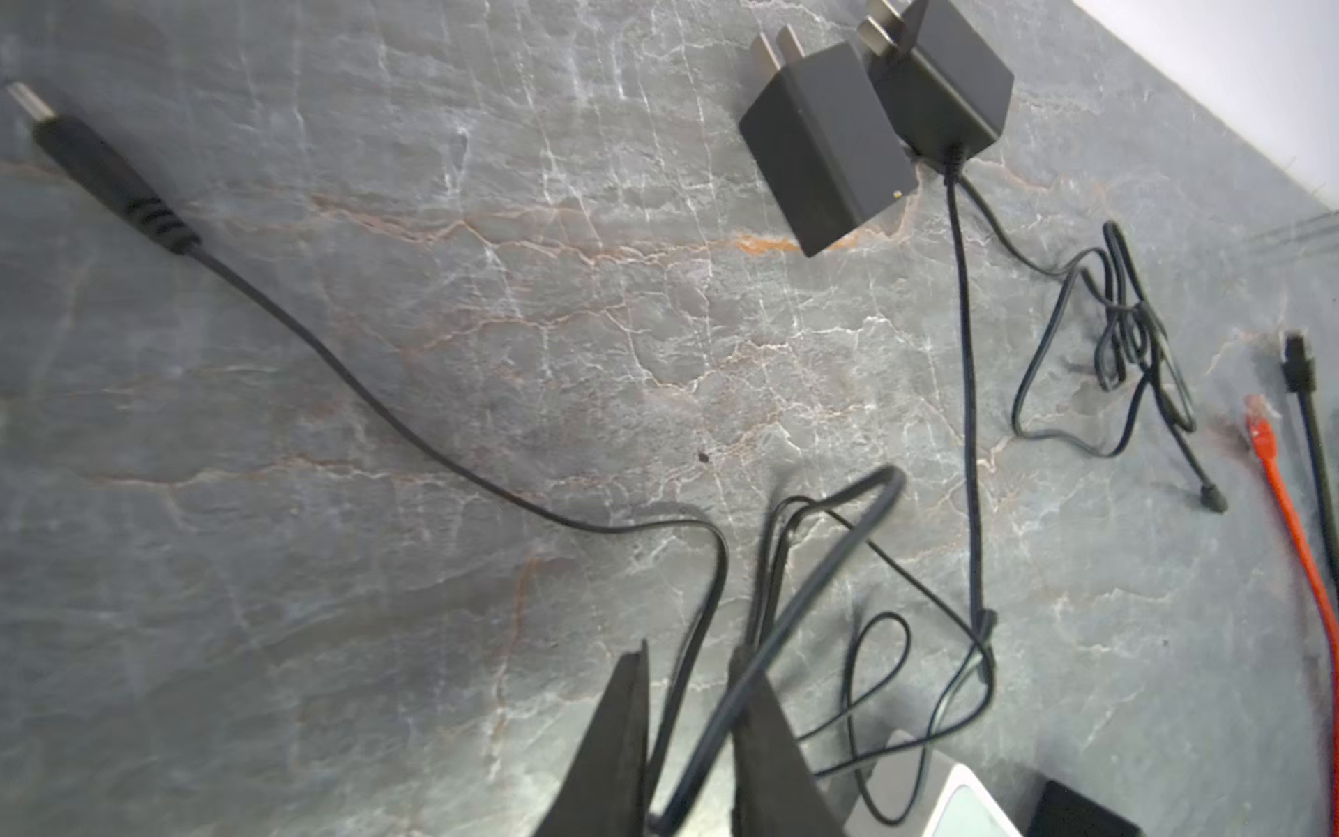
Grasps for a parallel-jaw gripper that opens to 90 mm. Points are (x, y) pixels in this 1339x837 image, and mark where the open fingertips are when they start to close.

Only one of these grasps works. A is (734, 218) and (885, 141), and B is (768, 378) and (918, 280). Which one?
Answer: A

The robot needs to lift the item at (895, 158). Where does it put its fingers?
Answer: [[735, 40], [853, 306]]

